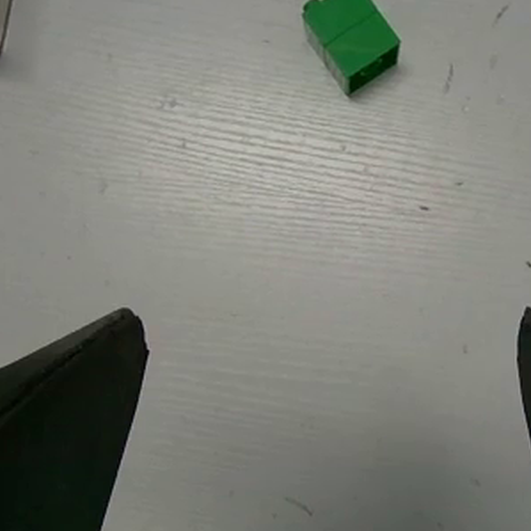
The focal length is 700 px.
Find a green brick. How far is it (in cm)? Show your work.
Pixel: (352, 36)
Edges: (320, 54), (379, 14)
Apparent size = sqrt((379 - 320)**2 + (54 - 14)**2) = 71 px
True size ~ 3.4 cm
Depth = focal length * true size / apparent size = 700 * 3.4 / 71 = 33.5 cm
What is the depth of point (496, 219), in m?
0.35
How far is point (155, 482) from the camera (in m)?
0.35
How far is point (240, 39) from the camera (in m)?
0.36
